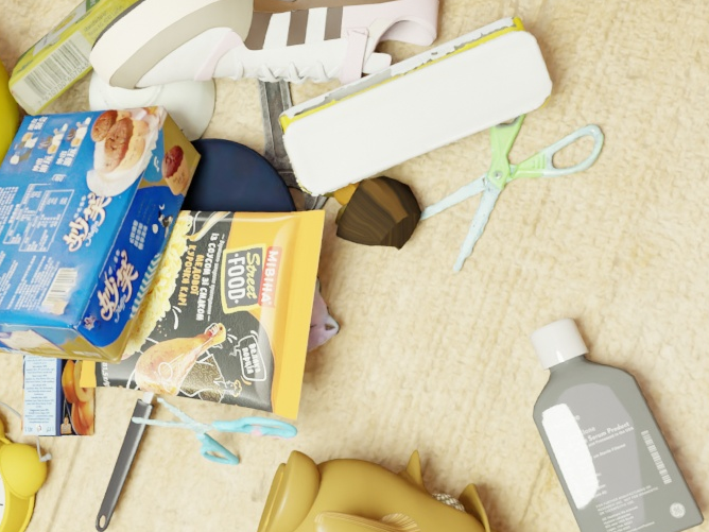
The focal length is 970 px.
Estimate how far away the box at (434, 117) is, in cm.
78.8
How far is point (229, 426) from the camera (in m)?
0.778
